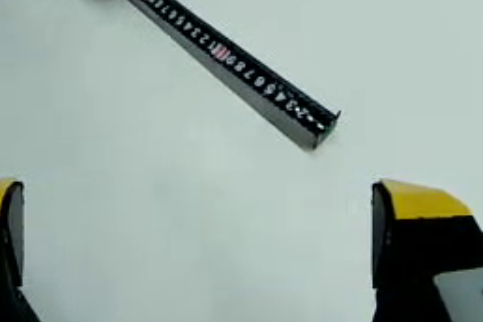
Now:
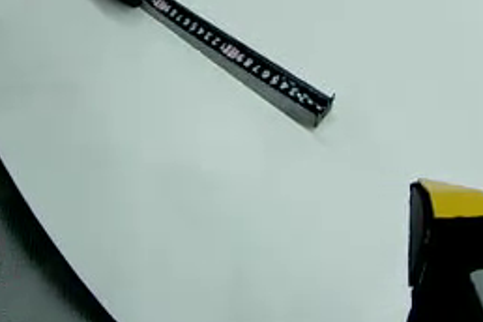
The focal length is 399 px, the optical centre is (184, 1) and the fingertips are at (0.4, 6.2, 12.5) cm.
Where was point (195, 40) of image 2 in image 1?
[181, 36]
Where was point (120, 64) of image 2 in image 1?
[99, 58]
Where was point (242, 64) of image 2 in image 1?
[232, 68]
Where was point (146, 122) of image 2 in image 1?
[118, 128]
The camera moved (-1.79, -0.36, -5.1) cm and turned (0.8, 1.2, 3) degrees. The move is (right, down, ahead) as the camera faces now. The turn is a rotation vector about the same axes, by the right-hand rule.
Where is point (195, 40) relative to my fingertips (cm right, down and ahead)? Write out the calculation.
In image 1: (181, 36)
Lens distortion: small
With the camera's turn undone = (181, 36) rotated by (-0.8, -1.2, -3) degrees = (175, 42)
Parallax in x = 175 - 195 = -20 px
Pixels from centre = 175 - 184 = -9 px
Depth = (focal length × move right - pixels from centre × move ahead) / parallax = (399 × (-1.79) - (-9) × (-5.1)) / (-20) = (-714.21 - 45.9) / (-20) = -760.11 / (-20) = 38.0 cm
Right of the camera = (x - centre x) × depth / focal length = (195 - 184) × 38.0 / 399 = 1.0 cm
Down from the camera = (y - centre y) × depth / focal length = (40 - 1) × 38.0 / 399 = 3.7 cm
From the fingertips = (right, down, depth) - fingertips = (1.0, 3.7, 38.0) - (0.4, 6.2, 12.5) = (0.6, -2.5, 25.5) cm
Between the fingers? no
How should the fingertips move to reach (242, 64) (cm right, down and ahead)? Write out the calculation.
In image 1: (232, 68)
Lens distortion: small
With the camera's turn undone = (232, 68) rotated by (-0.8, -1.2, -3) degrees = (227, 71)
Parallax in x = 227 - 242 = -15 px
Pixels from centre = 227 - 184 = 43 px
Depth = (focal length × move right - pixels from centre × move ahead) / parallax = (399 × (-1.79) - 43 × (-5.1)) / (-15) = (-714.21 - (-219.3)) / (-15) = -494.91 / (-15) = 33.0 cm
Right of the camera = (x - centre x) × depth / focal length = (242 - 184) × 33.0 / 399 = 4.8 cm
Down from the camera = (y - centre y) × depth / focal length = (64 - 1) × 33.0 / 399 = 5.2 cm
From the fingertips = (right, down, depth) - fingertips = (4.8, 5.2, 33.0) - (0.4, 6.2, 12.5) = (4.4, -1.0, 20.5) cm
Between the fingers? no
